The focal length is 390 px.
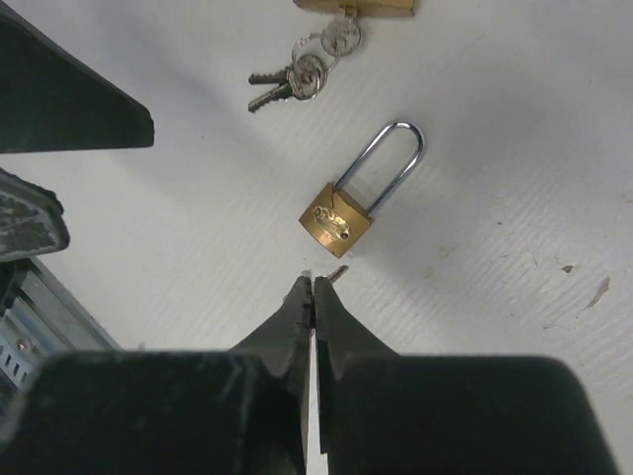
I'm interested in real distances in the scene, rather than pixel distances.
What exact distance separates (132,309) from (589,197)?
27.3cm

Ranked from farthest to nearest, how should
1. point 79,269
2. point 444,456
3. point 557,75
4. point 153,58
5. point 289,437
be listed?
point 79,269 → point 153,58 → point 557,75 → point 289,437 → point 444,456

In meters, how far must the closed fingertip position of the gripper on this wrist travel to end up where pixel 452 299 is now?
0.080

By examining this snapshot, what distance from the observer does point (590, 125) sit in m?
0.159

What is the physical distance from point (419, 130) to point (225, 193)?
0.113m

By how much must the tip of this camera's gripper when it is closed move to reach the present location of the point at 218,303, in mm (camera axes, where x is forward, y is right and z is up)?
(89, -61, -21)

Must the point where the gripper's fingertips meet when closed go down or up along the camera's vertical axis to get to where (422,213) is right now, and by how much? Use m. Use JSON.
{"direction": "up", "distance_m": 0.031}

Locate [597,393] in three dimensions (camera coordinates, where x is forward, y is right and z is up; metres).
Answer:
(0.175, 0.129, -0.070)

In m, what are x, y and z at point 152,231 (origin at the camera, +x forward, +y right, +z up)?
(0.246, -0.106, 0.006)

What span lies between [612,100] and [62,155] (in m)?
0.314

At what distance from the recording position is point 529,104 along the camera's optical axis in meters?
0.165

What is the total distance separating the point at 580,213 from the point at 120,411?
7.44 inches

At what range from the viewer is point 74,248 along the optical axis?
0.273m

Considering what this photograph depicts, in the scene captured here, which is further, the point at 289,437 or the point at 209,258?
the point at 209,258

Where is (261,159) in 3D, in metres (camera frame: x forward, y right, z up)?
(0.212, -0.031, 0.044)

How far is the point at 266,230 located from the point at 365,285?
63mm

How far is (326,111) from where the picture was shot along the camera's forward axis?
7.68 inches

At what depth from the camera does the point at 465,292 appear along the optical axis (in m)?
0.188

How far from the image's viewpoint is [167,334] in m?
0.257

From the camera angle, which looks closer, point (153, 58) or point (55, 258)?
point (153, 58)

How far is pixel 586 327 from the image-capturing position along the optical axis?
172 mm

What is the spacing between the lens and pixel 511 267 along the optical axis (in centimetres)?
17.9

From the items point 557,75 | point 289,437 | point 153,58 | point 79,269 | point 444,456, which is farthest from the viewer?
point 79,269

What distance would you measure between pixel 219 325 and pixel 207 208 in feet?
0.240

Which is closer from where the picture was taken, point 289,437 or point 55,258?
point 289,437

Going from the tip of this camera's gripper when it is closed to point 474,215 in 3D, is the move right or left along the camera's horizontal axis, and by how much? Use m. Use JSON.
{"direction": "right", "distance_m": 0.075}

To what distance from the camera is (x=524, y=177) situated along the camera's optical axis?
170mm
